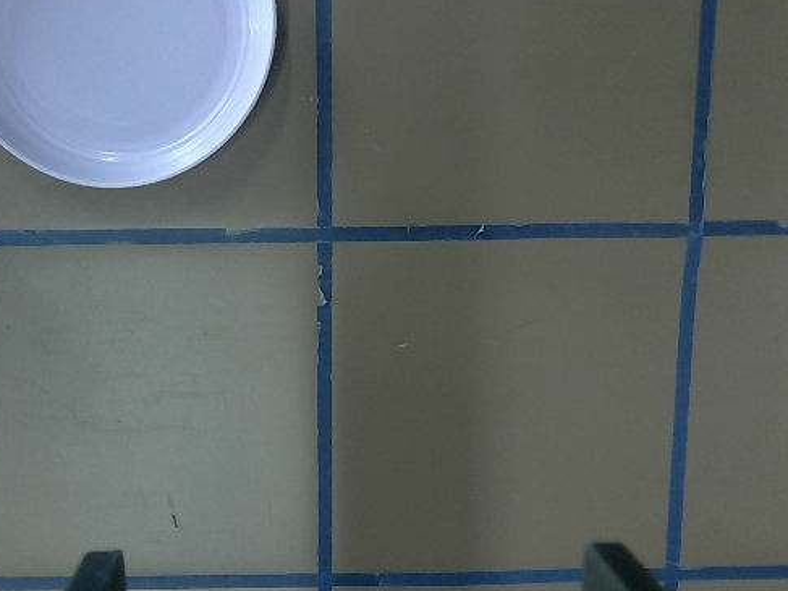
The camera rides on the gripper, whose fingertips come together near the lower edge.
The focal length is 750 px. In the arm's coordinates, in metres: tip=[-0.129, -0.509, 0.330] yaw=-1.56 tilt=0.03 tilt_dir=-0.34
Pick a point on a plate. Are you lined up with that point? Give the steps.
Plate: pixel (109, 29)
Going straight down, the gripper lands at: (309, 338)
Gap right in the image ≈ -0.120 m
Gap up in the image ≈ 0.198 m
Image right, in the arm's axes = (cos(yaw), sin(yaw)) = (cos(-1.56), sin(-1.56)) = (0.011, -1.000)
Image up, in the arm's axes = (-sin(yaw), cos(yaw)) = (1.000, 0.011)
Move = gap right · image right + gap up · image up = -0.120 · (0.011, -1.000) + 0.198 · (1.000, 0.011) = (0.197, 0.122) m
Target = tip + move = (-0.129, -0.509) + (0.197, 0.122) = (0.068, -0.387) m
Length of the move = √(0.197² + 0.122²) = 0.232 m
Lined up (within 0.02 m)? 0.232 ≥ 0.02, so no
